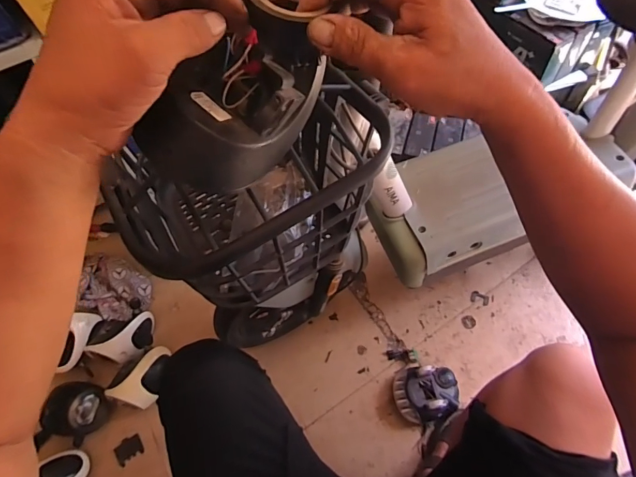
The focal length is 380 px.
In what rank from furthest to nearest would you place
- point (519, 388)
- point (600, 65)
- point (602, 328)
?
point (600, 65)
point (519, 388)
point (602, 328)

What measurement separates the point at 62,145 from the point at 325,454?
2.835ft

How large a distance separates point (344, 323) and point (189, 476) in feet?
1.881

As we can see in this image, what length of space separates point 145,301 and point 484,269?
0.956 metres

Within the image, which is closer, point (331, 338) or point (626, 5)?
point (626, 5)

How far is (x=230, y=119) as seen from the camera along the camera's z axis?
11.27 inches

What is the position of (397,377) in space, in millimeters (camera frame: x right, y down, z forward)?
(196, 340, 945)

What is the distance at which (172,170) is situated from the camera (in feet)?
0.912

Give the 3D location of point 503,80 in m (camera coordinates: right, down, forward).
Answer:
(0.115, -0.098, 0.229)

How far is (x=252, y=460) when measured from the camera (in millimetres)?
499

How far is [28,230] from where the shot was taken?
0.232 m

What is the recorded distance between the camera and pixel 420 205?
0.777 m

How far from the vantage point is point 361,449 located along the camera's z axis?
88.5 cm

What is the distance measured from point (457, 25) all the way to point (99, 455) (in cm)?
109.1

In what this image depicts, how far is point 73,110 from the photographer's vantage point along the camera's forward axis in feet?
0.689

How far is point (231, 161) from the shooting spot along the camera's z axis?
28.4 centimetres

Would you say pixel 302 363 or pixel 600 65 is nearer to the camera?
pixel 302 363

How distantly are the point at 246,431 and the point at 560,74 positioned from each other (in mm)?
1299

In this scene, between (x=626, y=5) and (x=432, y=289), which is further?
(x=432, y=289)

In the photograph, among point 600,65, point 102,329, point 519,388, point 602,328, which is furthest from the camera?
point 600,65

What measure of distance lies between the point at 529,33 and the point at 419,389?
1.042 m

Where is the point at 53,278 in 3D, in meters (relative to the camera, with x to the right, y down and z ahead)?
(-0.172, 0.025, 0.257)

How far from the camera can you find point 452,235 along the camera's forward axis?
29.42 inches
